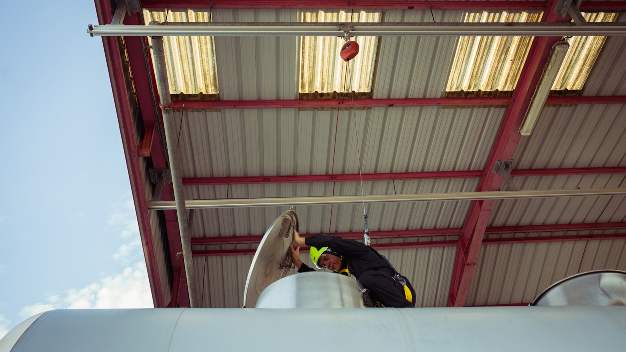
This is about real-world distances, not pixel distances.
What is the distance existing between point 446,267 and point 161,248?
8.40 meters

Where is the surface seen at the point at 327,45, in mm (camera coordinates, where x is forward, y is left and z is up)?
(8023, -299, 2755)

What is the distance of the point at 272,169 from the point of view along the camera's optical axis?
9758 mm

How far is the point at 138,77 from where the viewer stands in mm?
7559

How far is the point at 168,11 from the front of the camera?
24.2 feet

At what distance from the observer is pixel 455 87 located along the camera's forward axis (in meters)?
8.88

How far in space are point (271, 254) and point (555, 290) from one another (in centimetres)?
314

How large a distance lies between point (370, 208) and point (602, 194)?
545 cm

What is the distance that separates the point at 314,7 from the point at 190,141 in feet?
13.6

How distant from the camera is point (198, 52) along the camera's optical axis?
7922 millimetres

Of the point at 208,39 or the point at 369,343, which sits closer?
the point at 369,343

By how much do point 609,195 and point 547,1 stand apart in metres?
4.96

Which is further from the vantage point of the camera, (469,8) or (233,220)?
(233,220)

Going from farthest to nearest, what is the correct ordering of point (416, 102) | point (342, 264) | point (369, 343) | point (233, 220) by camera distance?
point (233, 220)
point (416, 102)
point (342, 264)
point (369, 343)

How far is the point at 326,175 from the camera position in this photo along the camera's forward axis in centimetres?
997

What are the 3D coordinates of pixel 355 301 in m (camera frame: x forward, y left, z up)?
(3.43, -0.38, -1.14)

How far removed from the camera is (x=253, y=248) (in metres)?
11.0

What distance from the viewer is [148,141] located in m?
7.94

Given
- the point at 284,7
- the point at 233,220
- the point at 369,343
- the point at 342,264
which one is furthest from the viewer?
the point at 233,220

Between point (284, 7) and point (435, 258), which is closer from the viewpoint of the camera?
point (284, 7)

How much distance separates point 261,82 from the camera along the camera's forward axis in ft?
27.6

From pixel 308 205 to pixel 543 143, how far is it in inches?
248

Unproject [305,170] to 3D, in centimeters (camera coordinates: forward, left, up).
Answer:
(986, 20, 14)
